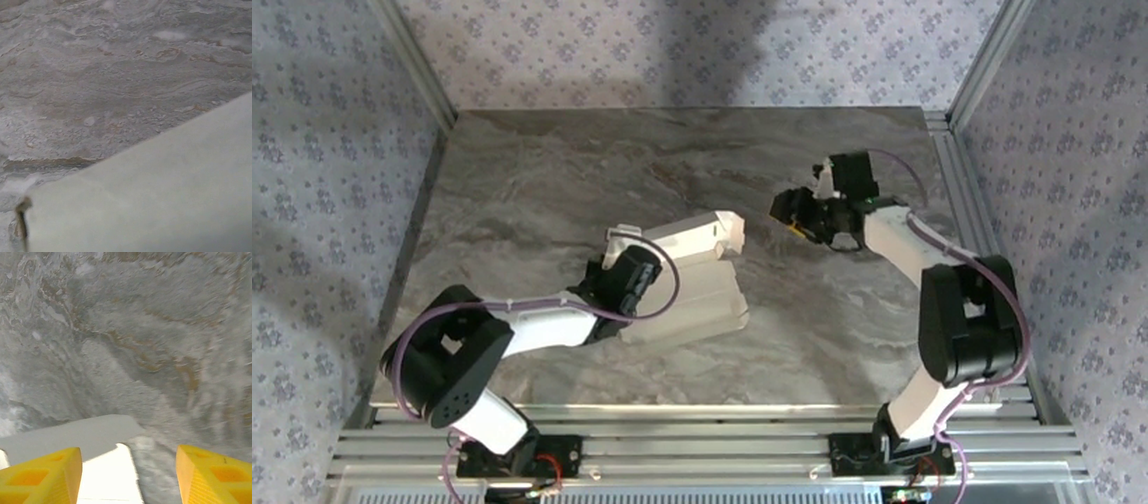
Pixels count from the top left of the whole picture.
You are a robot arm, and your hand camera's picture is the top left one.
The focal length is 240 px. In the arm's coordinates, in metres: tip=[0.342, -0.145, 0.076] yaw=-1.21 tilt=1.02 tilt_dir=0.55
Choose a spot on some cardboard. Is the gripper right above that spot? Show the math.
Cardboard: pixel (183, 203)
Where the gripper would land: (158, 251)
Offset right in the picture ≈ 0.019 m
Offset up in the picture ≈ 0.026 m
Picture right, in the arm's axes = (cos(yaw), sin(yaw)) = (cos(-1.21), sin(-1.21)) = (0.353, -0.936)
Picture up, in the arm's axes = (-sin(yaw), cos(yaw)) = (0.936, 0.353)
Move = offset right × picture right + offset up × picture up = 0.019 × (0.353, -0.936) + 0.026 × (0.936, 0.353) = (0.031, -0.009) m
Goal = tip + move = (0.342, -0.145) + (0.031, -0.009) = (0.373, -0.154) m
Distance to move = √(0.031² + (-0.009)²) = 0.032 m
Lined up (within 0.02 m)? 0.032 ≥ 0.02, so no
